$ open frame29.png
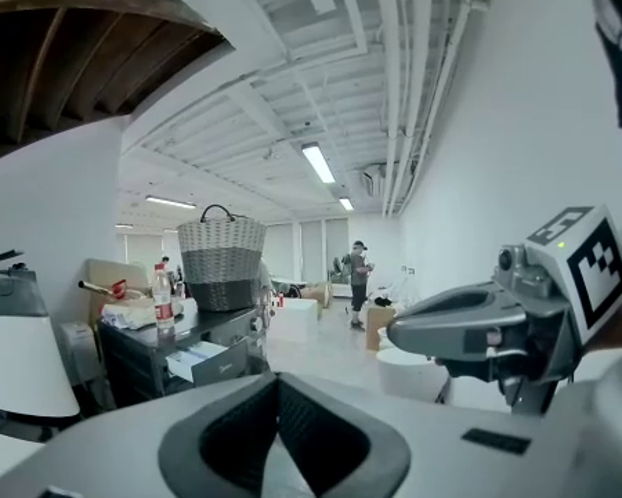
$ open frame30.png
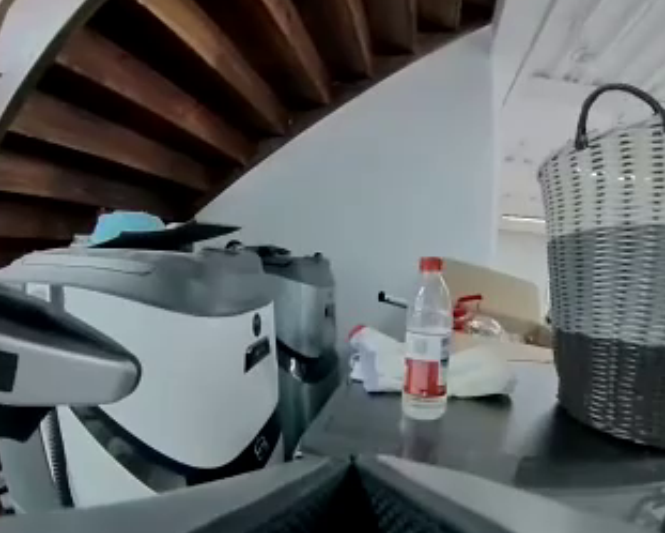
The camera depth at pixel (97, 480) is 0.45 metres.
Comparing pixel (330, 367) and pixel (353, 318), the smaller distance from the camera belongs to pixel (330, 367).
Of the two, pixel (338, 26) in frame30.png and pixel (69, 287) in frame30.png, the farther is pixel (338, 26) in frame30.png.
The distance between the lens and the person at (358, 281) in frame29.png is 3.90 metres.
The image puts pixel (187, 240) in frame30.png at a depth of 0.66 metres.
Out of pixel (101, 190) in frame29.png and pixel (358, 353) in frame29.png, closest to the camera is pixel (101, 190) in frame29.png.
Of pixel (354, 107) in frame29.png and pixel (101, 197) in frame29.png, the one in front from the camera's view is pixel (101, 197) in frame29.png.
